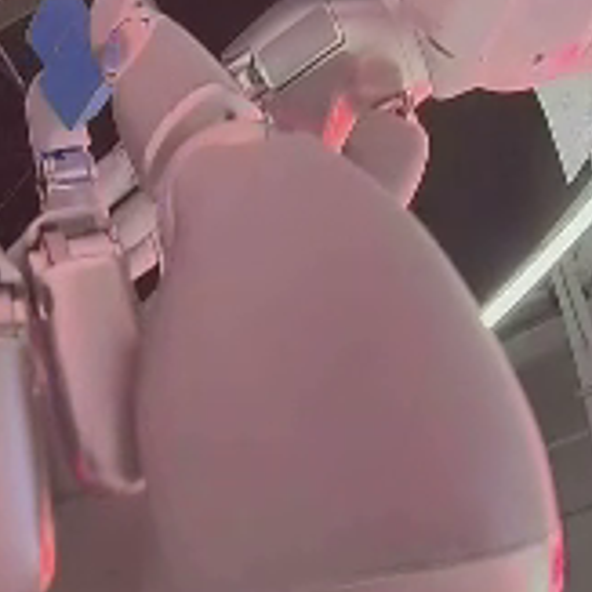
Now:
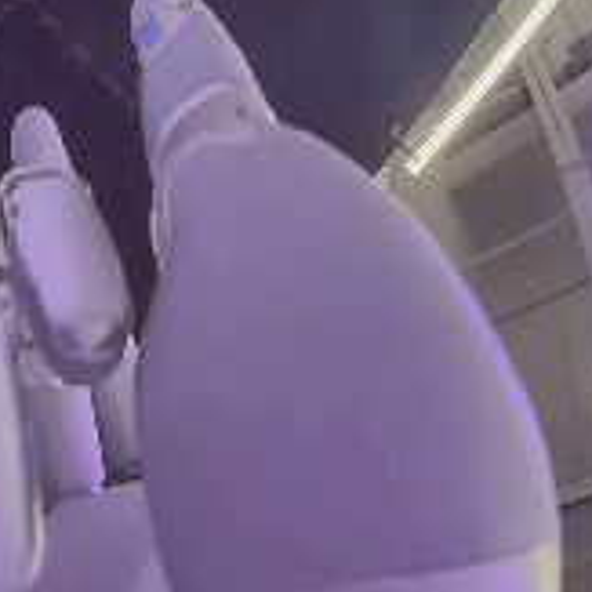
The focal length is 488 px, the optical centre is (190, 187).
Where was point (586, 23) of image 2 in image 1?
out of view
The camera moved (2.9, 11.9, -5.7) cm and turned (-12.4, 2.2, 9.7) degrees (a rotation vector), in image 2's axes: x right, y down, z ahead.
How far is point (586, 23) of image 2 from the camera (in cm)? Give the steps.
Match in image 1: out of view, so can't triangulate
Depth by eye ≈ 283.3 cm
